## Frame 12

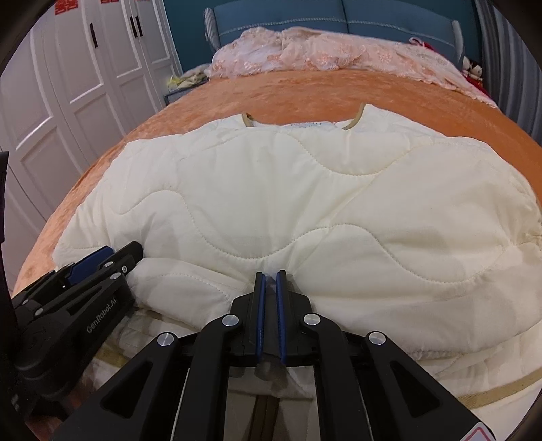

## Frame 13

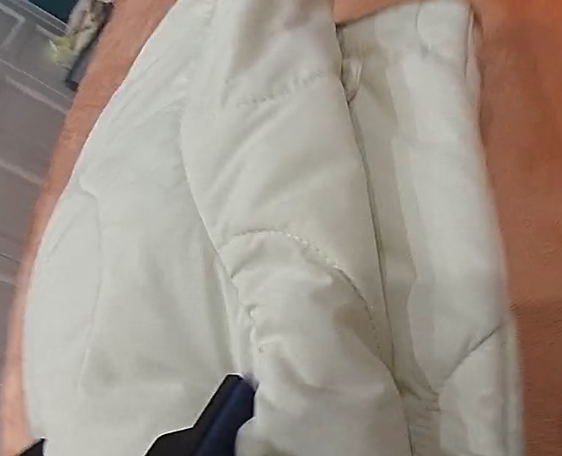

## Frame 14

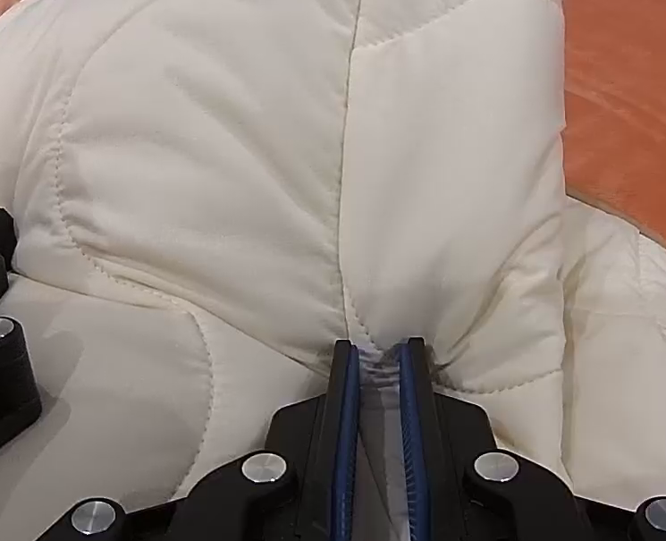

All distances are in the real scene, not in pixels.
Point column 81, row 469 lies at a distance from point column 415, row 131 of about 97mm.
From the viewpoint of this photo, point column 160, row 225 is 117mm away.
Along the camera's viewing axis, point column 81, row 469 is 93mm out.
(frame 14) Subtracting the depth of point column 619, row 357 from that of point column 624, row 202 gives 78mm.
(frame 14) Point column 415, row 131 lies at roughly 116mm from the camera.
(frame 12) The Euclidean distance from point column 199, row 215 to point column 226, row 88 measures 731mm.
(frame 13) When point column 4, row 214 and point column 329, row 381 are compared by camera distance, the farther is point column 4, row 214.
